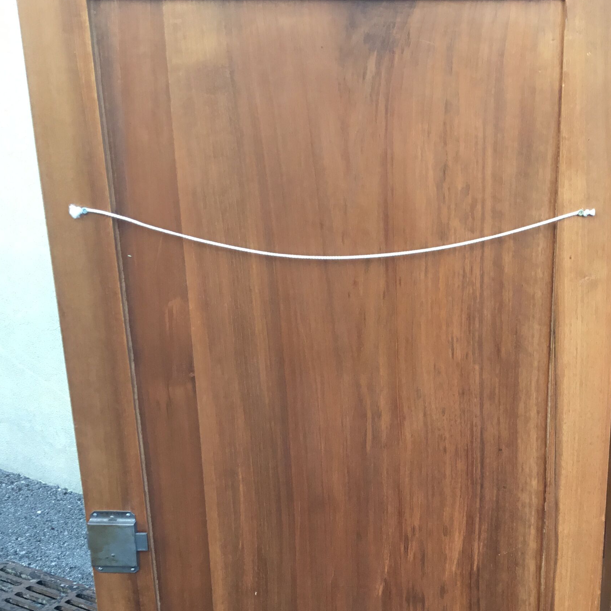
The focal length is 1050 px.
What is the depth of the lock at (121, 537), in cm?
116.8
